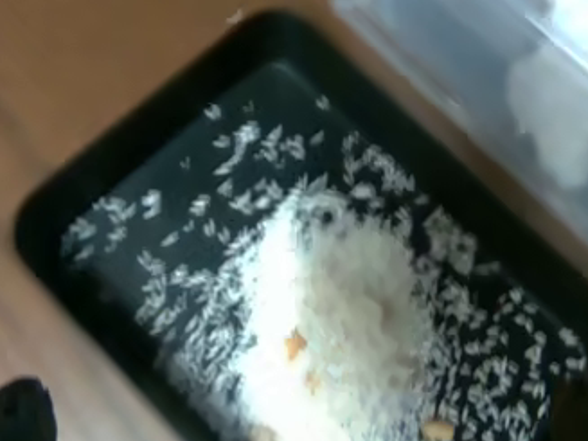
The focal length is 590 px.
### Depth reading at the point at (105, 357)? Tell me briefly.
Estimated at 29.8 cm.

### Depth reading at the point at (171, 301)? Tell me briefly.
Estimated at 30.7 cm.

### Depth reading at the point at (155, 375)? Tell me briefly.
Estimated at 29.7 cm.

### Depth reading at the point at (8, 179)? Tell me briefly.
Estimated at 31.8 cm.

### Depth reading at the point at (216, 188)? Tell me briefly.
Estimated at 32.4 cm.

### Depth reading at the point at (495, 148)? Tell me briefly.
Estimated at 34.0 cm.

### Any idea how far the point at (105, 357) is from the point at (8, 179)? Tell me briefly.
Estimated: 11.2 cm.

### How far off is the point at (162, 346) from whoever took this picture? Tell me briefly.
Depth: 30.1 cm.

